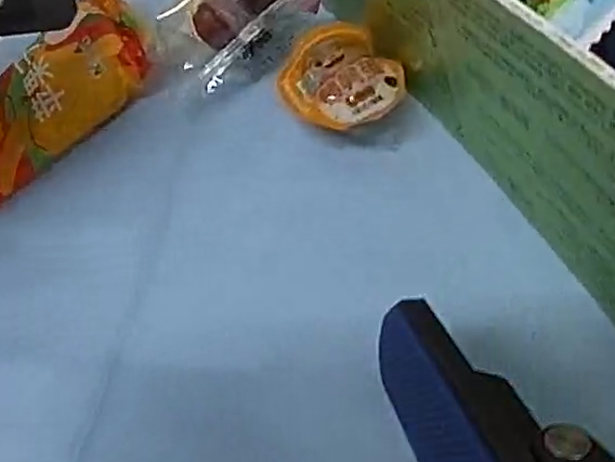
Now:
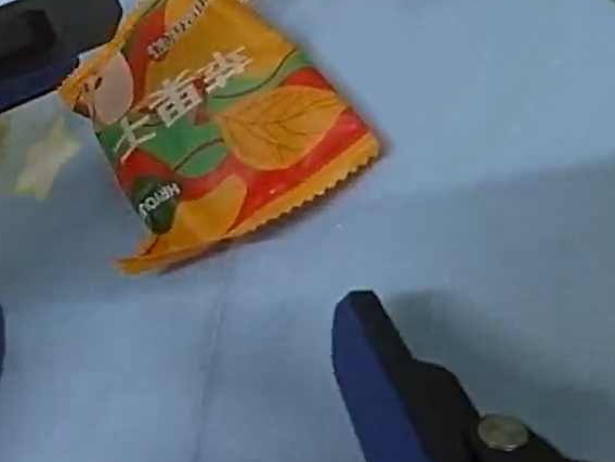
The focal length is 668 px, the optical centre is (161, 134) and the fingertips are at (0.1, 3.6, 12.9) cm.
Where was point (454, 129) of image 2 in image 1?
[342, 281]
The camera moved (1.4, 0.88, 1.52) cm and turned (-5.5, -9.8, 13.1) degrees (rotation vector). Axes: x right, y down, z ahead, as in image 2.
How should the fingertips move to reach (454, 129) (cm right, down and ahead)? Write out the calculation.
Same point in image 1: (342, 281)
Lens distortion: too large to triangulate
Estimated depth ≈ 14.4 cm
Right of the camera ≈ 6.8 cm
Down from the camera ≈ -0.1 cm
From the fingertips = (right, down, depth) − fingertips = (6.8, -0.1, 14.4) − (0.1, 3.6, 12.9) = (6.7, -3.7, 1.5) cm
Between the fingers? no
